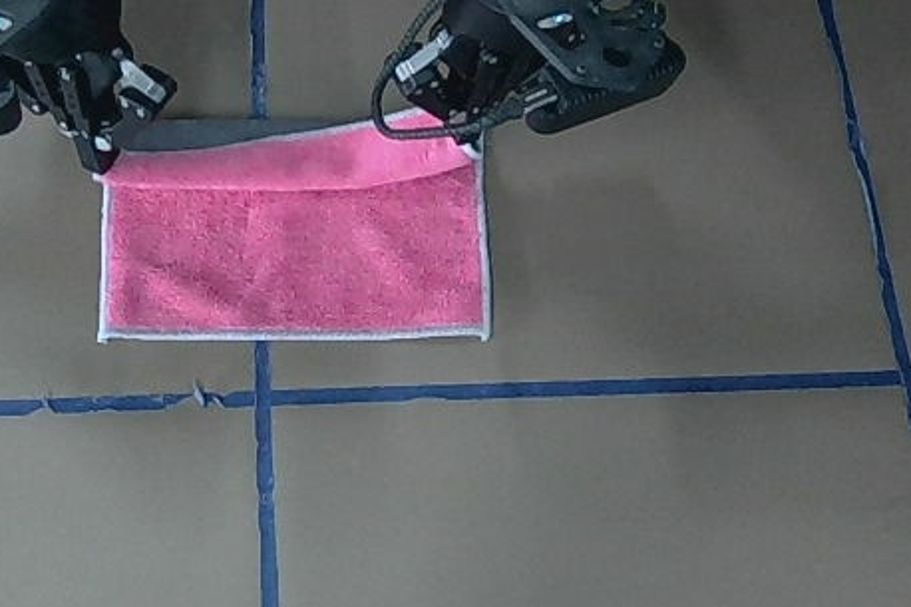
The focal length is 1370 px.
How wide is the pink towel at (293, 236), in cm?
12.9
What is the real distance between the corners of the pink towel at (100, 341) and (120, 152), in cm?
11.7
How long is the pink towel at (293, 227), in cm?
24.5
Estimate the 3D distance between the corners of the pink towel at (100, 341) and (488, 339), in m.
0.240
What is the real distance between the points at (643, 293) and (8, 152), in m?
0.420
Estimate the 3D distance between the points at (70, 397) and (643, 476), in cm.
34.8
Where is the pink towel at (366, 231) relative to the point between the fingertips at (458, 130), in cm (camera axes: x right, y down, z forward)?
-5.7, 6.3, 2.5
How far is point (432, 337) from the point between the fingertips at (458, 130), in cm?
13.0
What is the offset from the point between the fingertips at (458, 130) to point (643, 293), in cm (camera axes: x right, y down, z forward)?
12.0, 10.3, 2.2
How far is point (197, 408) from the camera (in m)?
0.830
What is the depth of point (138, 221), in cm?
87.4
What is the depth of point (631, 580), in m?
0.801
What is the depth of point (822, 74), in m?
0.946
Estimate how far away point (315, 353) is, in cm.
84.3
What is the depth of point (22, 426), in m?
0.817
